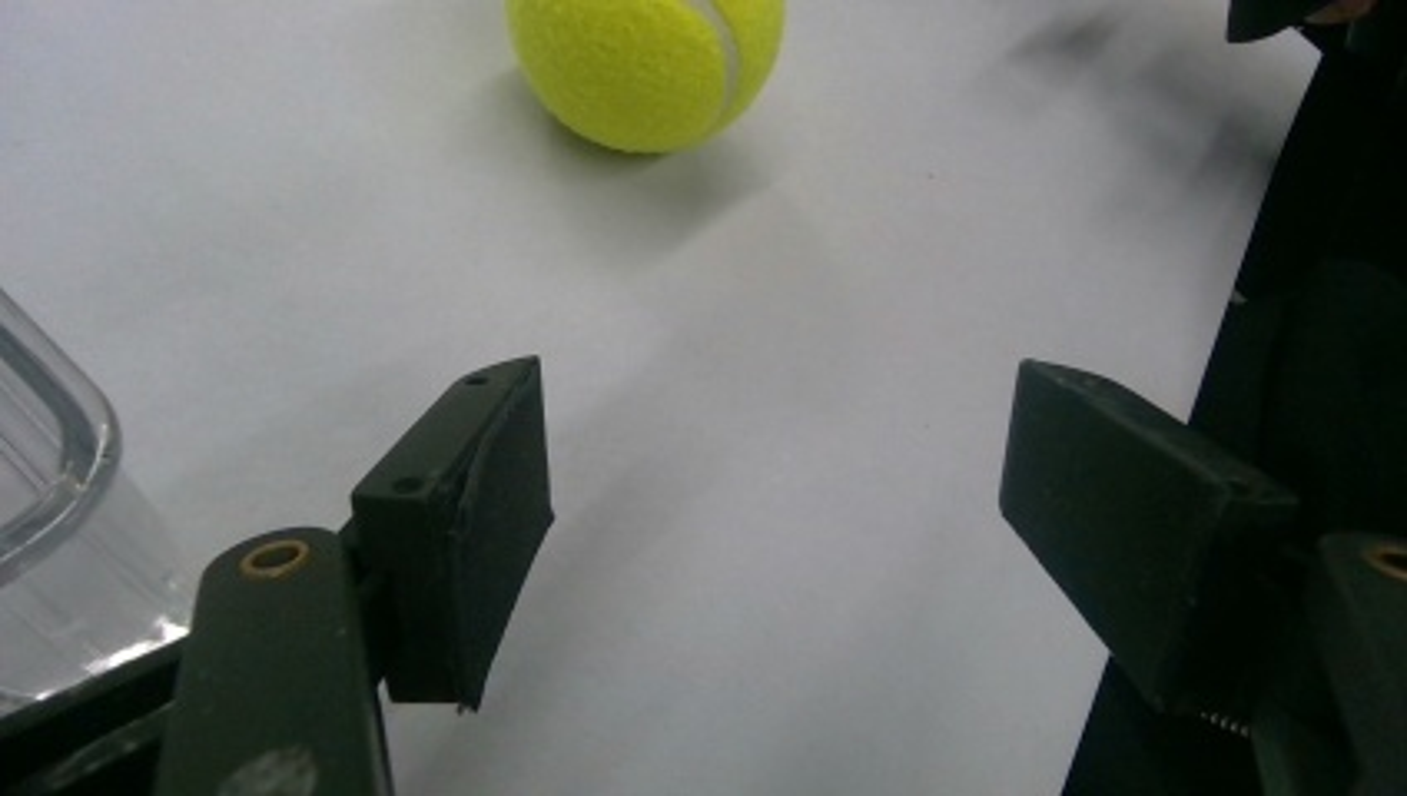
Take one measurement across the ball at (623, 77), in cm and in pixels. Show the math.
Physical size ≈ 5.7 cm
Edge pixels: (525, 77), (768, 77)
Size in the image = 768 − 525 = 243 px
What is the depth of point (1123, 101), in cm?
31.7
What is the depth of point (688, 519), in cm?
15.5
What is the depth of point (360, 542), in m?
0.068
